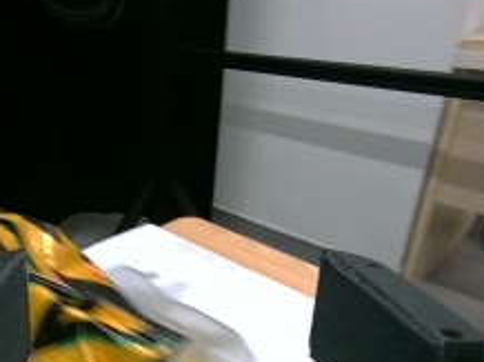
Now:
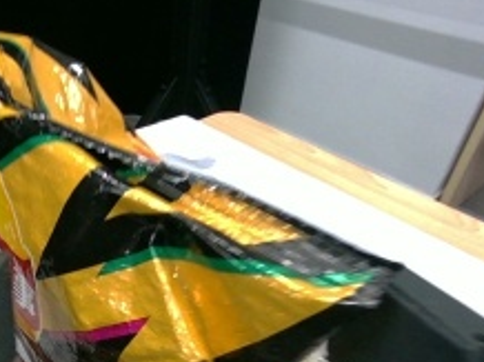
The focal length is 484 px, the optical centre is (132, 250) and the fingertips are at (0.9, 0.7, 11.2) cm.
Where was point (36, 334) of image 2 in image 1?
out of view
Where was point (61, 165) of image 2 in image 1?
[35, 295]
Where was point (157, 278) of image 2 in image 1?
[82, 351]
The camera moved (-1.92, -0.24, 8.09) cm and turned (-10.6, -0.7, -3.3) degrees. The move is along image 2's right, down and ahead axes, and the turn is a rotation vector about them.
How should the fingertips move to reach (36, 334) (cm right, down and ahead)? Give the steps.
Same point in image 1: out of view, so can't triangulate
Depth ≈ 10.8 cm
Right of the camera = (x - centre x) * depth / focal length = (36 - 132) * 10.8 / 484 = -2.1 cm
Down from the camera = (y - centre y) * depth / focal length = (334 - 250) * 10.8 / 484 = 1.9 cm
From the fingertips = (right, down, depth) - fingertips = (-2.1, 1.9, 10.8) - (0.9, 0.7, 11.2) = (-3.0, 1.2, -0.4) cm
Would closing now pinch that exact spot? maybe
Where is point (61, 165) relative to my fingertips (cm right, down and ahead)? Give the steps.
Same point in image 1: (35, 295)
Lens distortion: small
Without the rotation = (35, 295) rotated by (10.6, 0.7, 3.3) degrees = (41, 200)
Parallax in y = 200 - 165 = 35 px
Pixels from centre = 200 - 250 = -50 px
Depth = (focal length * move down - pixels from centre * move ahead) / parallax = (484 * (-0.24) - (-50) * 8.09) / 35 = (-116.16 - (-404.5)) / 35 = 288.34 / 35 = 8.2 cm
Right of the camera = (x - centre x) * depth / focal length = (61 - 132) * 8.2 / 484 = -1.2 cm
Down from the camera = (y - centre y) * depth / focal length = (165 - 250) * 8.2 / 484 = -1.4 cm
From the fingertips = (right, down, depth) - fingertips = (-1.2, -1.4, 8.2) - (0.9, 0.7, 11.2) = (-2.1, -2.1, -3.0) cm
Would closing now pinch that exact spot? no
